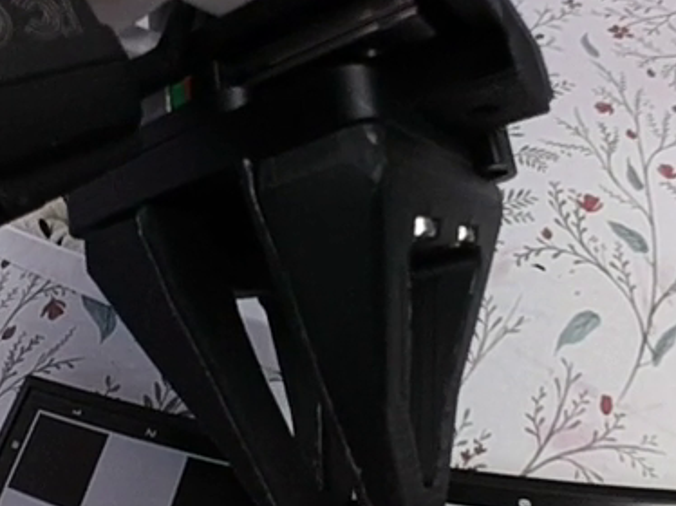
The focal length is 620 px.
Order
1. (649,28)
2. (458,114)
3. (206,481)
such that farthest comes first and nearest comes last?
(649,28) → (206,481) → (458,114)

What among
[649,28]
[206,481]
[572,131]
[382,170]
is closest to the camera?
[382,170]

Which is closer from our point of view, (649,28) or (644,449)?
(644,449)

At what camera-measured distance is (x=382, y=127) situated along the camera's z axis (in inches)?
3.37

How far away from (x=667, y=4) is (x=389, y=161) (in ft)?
1.47

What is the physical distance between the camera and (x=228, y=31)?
9.3 cm

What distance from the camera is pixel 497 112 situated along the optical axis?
0.362 feet

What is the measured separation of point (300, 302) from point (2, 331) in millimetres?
221

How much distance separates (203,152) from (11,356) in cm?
20.3

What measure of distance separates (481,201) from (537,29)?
31.3cm

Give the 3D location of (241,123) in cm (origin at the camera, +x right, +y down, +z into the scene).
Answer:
(-1.5, -2.0, 9.2)

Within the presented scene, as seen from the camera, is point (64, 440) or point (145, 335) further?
point (64, 440)

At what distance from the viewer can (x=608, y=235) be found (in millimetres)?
267

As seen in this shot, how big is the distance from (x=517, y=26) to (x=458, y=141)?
0.03m

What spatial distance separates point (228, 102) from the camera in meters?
0.09

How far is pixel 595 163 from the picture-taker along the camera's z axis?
29.8 centimetres

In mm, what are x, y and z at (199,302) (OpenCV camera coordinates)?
(-25, 9, 109)

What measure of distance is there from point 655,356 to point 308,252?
196mm

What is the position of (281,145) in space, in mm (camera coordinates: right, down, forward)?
(-8, -16, 88)

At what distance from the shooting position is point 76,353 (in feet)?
0.80

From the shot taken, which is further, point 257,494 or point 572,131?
point 572,131

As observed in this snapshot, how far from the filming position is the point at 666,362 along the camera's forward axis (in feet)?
0.73

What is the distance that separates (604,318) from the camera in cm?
23.9
